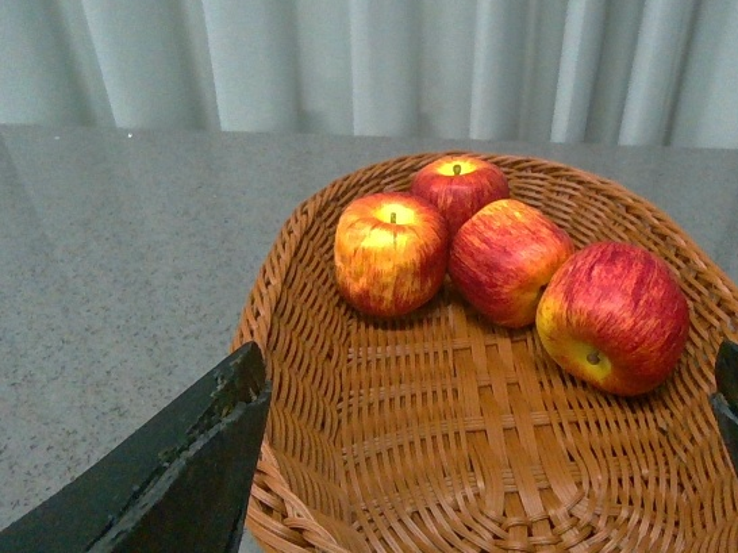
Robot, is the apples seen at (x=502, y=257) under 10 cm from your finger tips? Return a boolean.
False
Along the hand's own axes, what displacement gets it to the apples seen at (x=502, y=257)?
Right: 2.9 cm; down: 8.5 cm; forward: 16.7 cm
